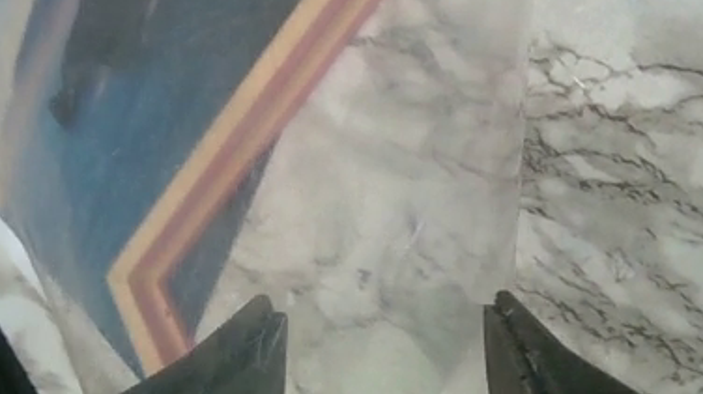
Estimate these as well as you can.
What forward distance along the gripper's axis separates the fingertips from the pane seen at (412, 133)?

Approx. 14.7 cm.

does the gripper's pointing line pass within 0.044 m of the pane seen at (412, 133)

No

